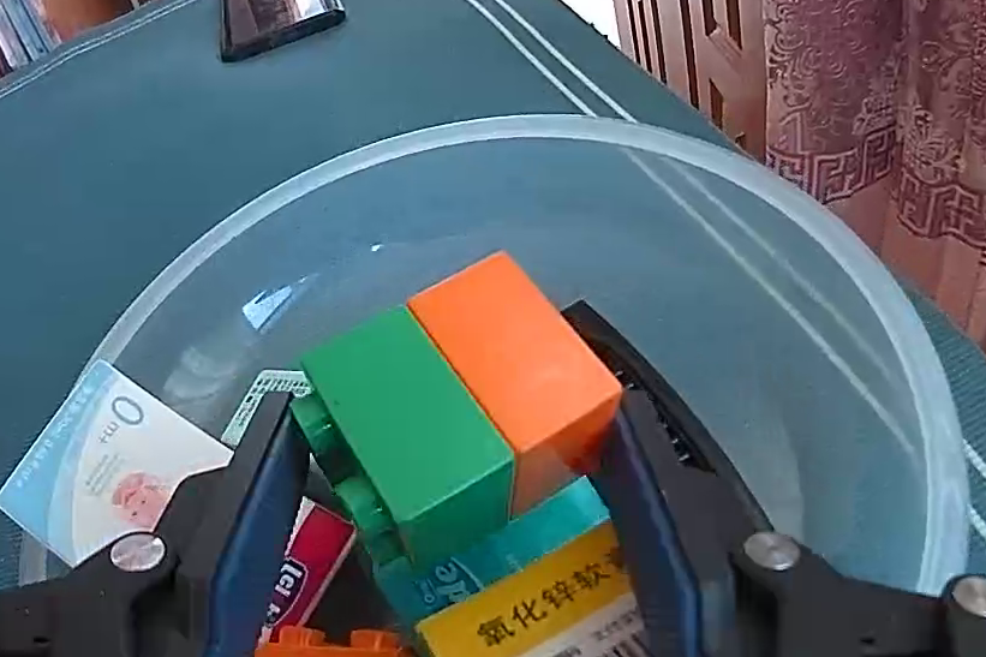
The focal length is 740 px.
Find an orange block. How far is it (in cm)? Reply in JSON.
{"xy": [549, 395], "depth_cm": 10.1}
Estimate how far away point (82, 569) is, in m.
0.070
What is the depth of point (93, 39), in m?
0.539
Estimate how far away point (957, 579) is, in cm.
6.5
